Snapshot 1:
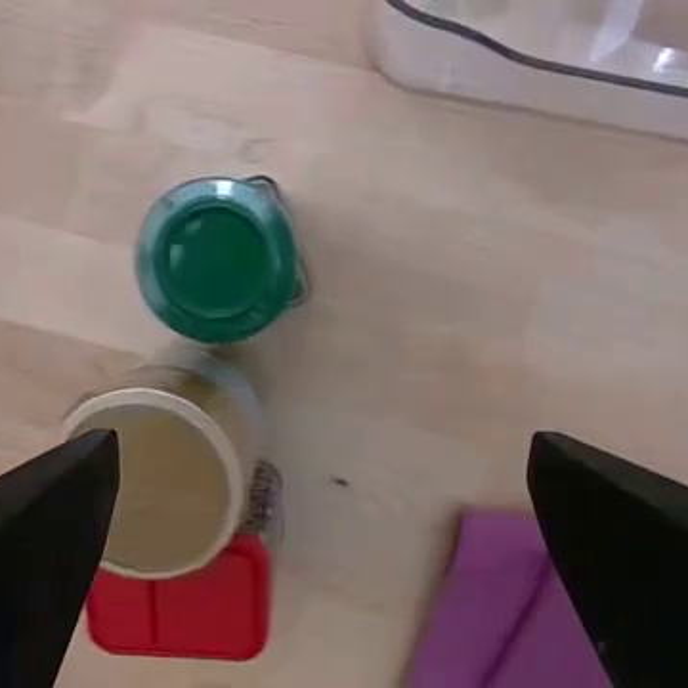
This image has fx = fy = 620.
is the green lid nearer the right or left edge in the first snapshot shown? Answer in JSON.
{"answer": "left"}
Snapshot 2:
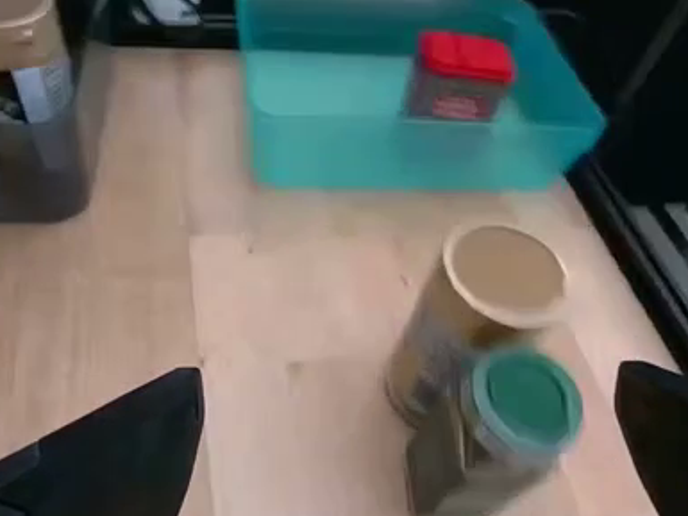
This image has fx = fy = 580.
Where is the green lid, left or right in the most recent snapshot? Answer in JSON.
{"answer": "right"}
